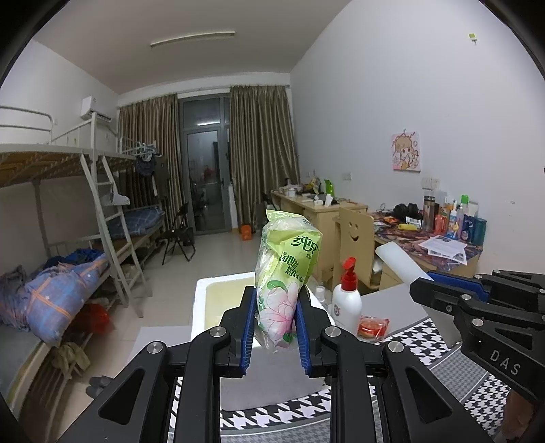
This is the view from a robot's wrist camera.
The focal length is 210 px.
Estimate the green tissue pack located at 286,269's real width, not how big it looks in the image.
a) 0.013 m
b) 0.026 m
b) 0.026 m

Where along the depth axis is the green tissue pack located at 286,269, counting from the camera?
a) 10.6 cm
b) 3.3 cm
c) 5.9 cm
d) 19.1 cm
a) 10.6 cm

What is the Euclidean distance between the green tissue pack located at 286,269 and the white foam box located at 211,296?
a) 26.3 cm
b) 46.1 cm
a) 26.3 cm

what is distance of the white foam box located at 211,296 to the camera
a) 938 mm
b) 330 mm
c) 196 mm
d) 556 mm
b) 330 mm

